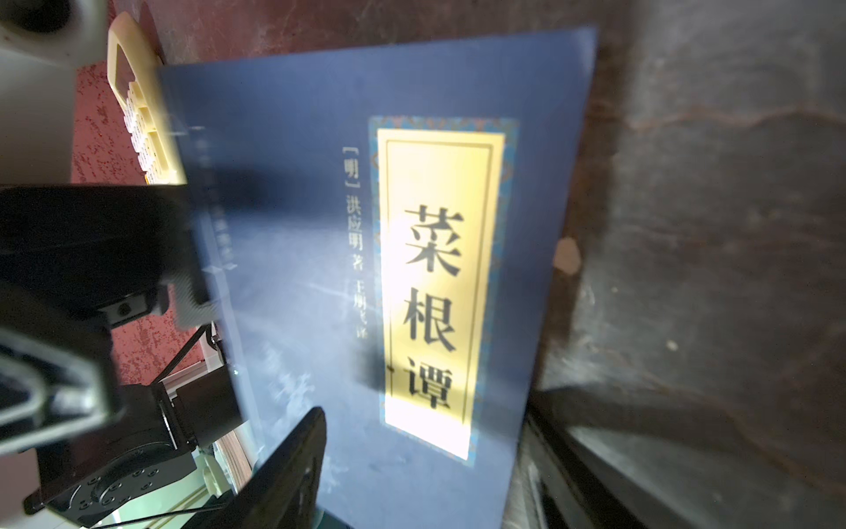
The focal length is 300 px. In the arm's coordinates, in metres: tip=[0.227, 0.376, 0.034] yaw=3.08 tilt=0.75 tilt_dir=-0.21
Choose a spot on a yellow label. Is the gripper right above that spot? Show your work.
Yellow label: at (439, 284)
Where the gripper would land: (429, 419)
Offset right in the picture ≈ 0.003 m
Offset up in the picture ≈ 0.047 m
Picture right, in the arm's axes = (cos(yaw), sin(yaw)) = (cos(3.08), sin(3.08)) = (-0.998, 0.062)
Picture up, in the arm's axes = (-sin(yaw), cos(yaw)) = (-0.062, -0.998)
Move = offset right × picture right + offset up × picture up = 0.003 × (-0.998, 0.062) + 0.047 × (-0.062, -0.998) = (-0.006, -0.047) m
Target = tip + move = (0.227, 0.376) + (-0.006, -0.047) = (0.221, 0.329) m
Distance to move = √((-0.006)² + (-0.047)²) = 0.047 m
Lined up (within 0.02 m)? 0.047 ≥ 0.02, so no
